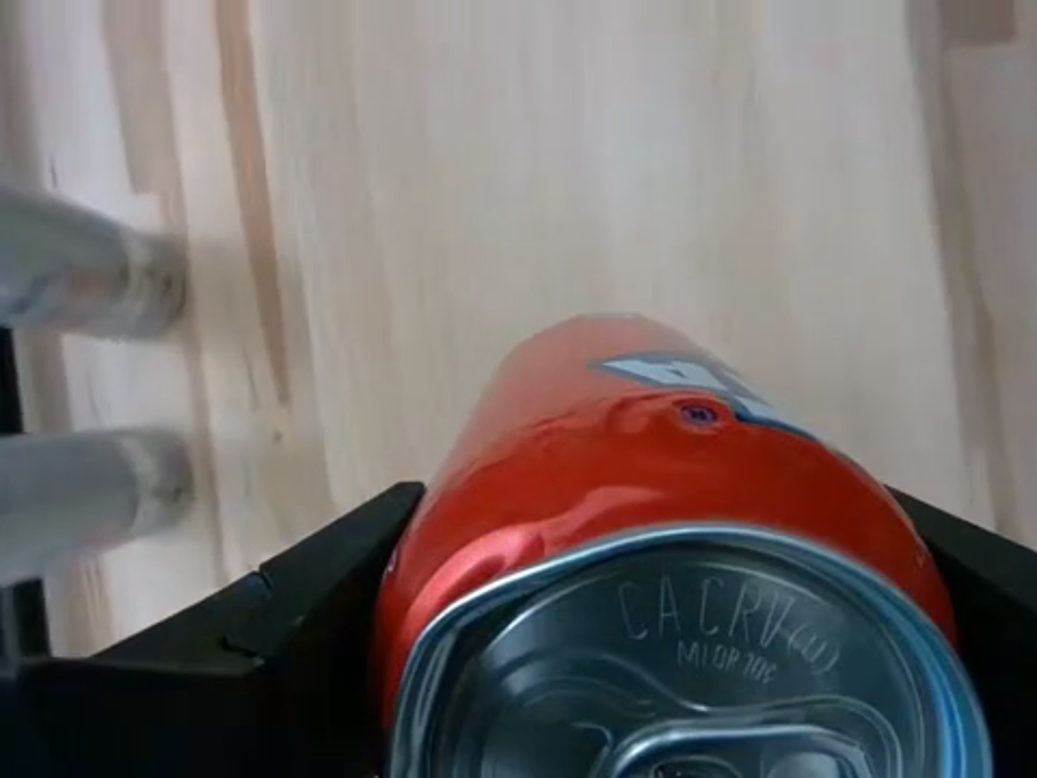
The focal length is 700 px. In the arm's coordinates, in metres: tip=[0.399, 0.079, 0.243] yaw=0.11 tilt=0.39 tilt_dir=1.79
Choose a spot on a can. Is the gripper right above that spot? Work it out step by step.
Can: pixel (3, 258)
Where the gripper would land: (637, 516)
Gap right in the image ≈ -0.216 m
Gap up in the image ≈ 0.072 m
Image right, in the arm's axes = (cos(yaw), sin(yaw)) = (cos(0.11), sin(0.11)) = (0.994, 0.110)
Image up, in the arm's axes = (-sin(yaw), cos(yaw)) = (-0.110, 0.994)
Move = gap right * image right + gap up * image up = -0.216 * (0.994, 0.110) + 0.072 * (-0.110, 0.994) = (-0.223, 0.048) m
Target = tip + move = (0.399, 0.079) + (-0.223, 0.048) = (0.176, 0.127) m
Distance to move = sqrt((-0.223)^2 + 0.048^2) = 0.228 m
Lined up (within 0.02 m)? 0.228 >= 0.02, so no
